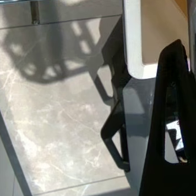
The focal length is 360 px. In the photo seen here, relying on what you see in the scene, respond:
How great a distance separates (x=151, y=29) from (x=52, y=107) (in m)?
0.815

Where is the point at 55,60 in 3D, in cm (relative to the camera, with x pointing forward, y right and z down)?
(92.4, -9.9, -9.4)

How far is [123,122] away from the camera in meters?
0.757

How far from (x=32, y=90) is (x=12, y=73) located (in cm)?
7.3

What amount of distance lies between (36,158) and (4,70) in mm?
335

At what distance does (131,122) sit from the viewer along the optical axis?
744 millimetres

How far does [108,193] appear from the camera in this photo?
1315 millimetres

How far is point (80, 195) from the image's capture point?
1298mm

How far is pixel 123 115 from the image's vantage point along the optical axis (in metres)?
0.745

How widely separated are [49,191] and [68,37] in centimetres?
59.5

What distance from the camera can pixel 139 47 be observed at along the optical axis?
0.681 feet

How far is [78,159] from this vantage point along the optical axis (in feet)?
3.855

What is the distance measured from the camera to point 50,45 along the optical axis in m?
0.894

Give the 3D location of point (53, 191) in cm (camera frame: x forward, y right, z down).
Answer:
(126.2, -13.6, 30.7)
